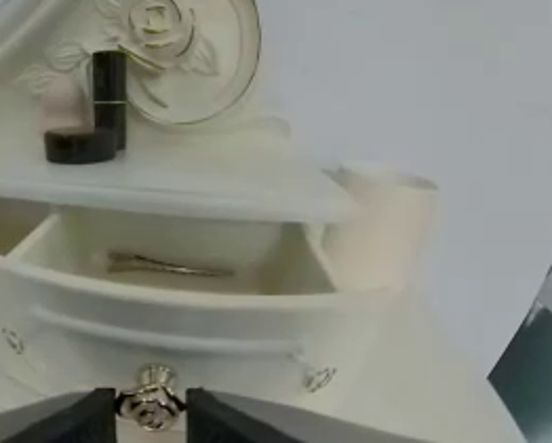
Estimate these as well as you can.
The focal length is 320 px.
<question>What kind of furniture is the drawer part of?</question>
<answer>A dresser or vanity table</answer>
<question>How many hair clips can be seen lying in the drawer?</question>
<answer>One</answer>
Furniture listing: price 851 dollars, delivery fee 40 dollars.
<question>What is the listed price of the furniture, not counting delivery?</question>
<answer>851 dollars</answer>
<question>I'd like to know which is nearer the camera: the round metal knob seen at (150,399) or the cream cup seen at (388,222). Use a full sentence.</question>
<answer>Of the round metal knob seen at (150,399) and the cream cup seen at (388,222), nearest the camera position is the round metal knob.</answer>
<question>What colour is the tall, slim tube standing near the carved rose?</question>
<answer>Black</answer>
